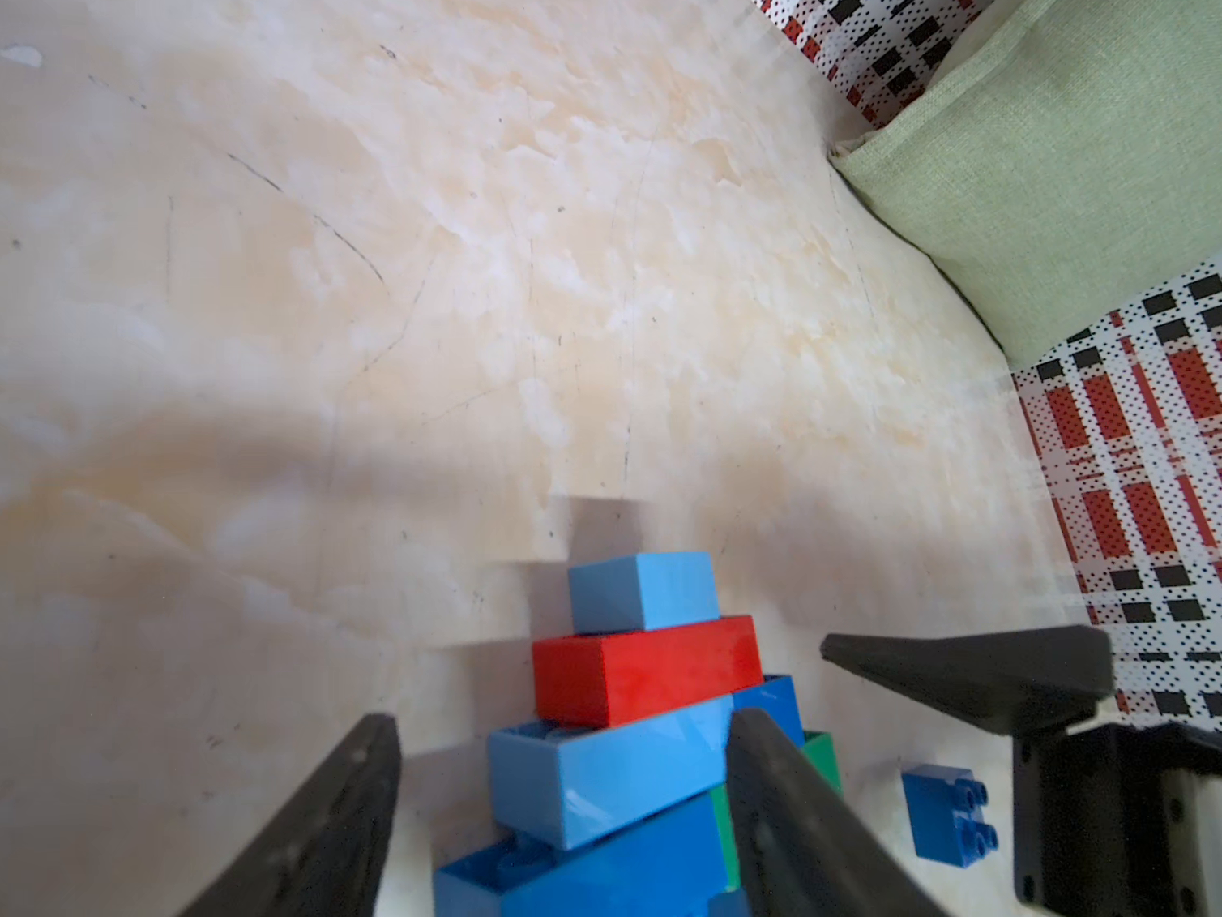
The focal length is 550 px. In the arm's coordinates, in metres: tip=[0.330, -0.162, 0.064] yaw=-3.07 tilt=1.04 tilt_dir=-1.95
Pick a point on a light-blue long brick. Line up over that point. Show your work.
Light-blue long brick: pixel (608, 773)
Where the gripper would land: (428, 725)
Error right in the picture: about 0.032 m
Error up in the picture: about -0.009 m
Picture right, in the arm's axes = (cos(yaw), sin(yaw)) = (cos(-3.07), sin(-3.07)) = (-0.997, -0.072)
Picture up, in the arm's axes = (-sin(yaw), cos(yaw)) = (0.072, -0.997)
Move = error right * picture right + error up * picture up = 0.032 * (-0.997, -0.072) + (-0.009) * (0.072, -0.997) = (-0.033, 0.007) m
Goal = tip + move = (0.330, -0.162) + (-0.033, 0.007) = (0.297, -0.155) m
Length of the move = sqrt((-0.033)^2 + 0.007^2) = 0.034 m
Lined up before the move (within 0.02 m)? 0.034 >= 0.02, so no
